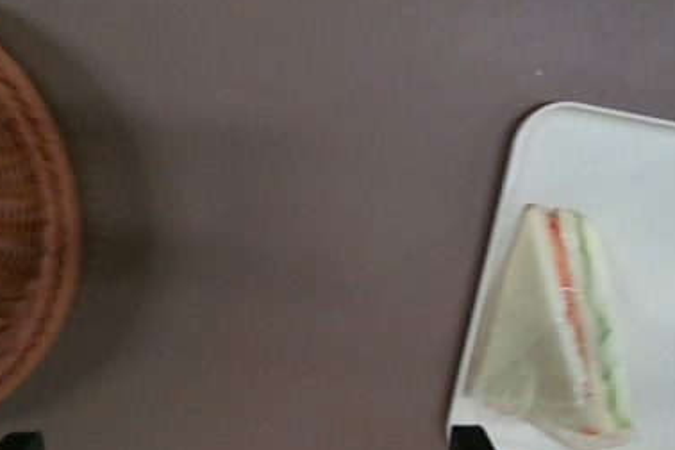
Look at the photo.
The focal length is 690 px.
- Where would the sandwich near (559, 333) land, bottom or top, once the image is given a quarter-turn counterclockwise?
- top
- Hit the sandwich near (559, 333) from its right side, as seen in the image: would it move toward the picture's middle?
- yes
